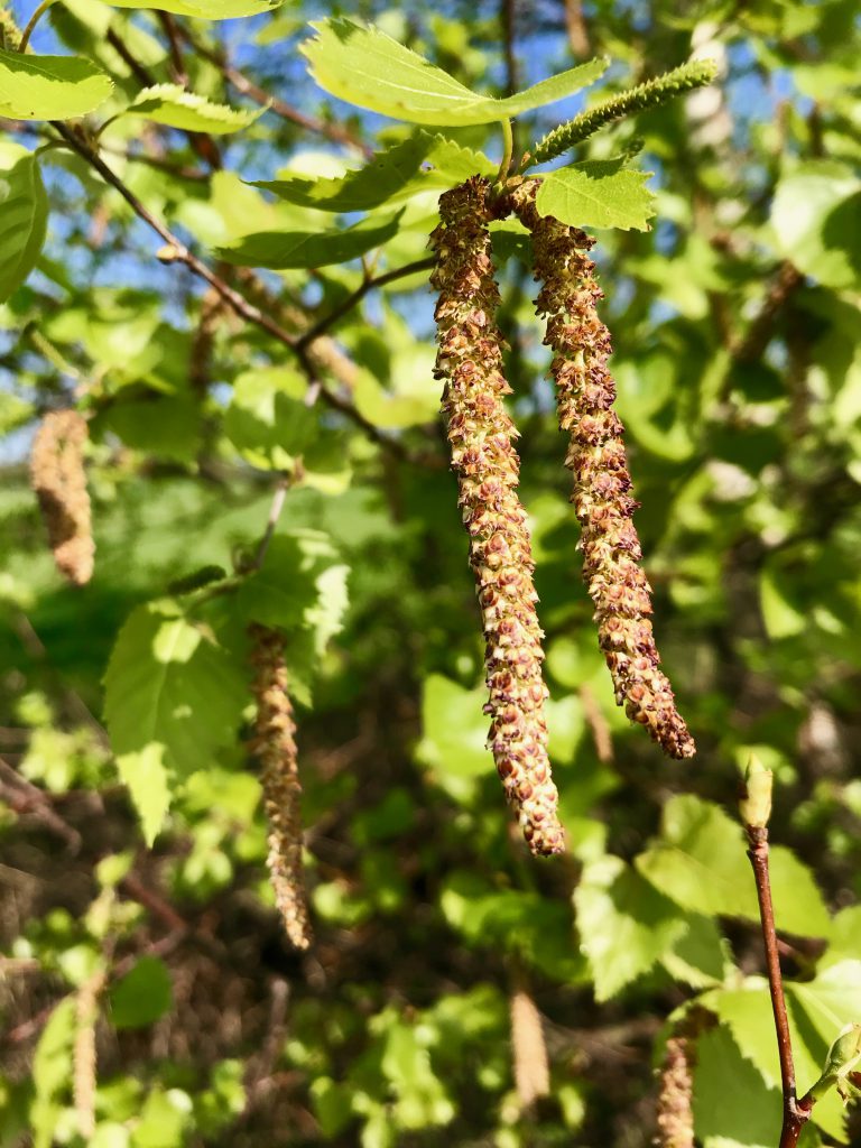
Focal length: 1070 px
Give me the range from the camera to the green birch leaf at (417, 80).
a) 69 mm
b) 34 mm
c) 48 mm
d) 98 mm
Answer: d
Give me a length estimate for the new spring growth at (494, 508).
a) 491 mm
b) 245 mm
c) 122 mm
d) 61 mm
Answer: d
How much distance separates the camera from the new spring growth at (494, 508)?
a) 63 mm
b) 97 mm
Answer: b
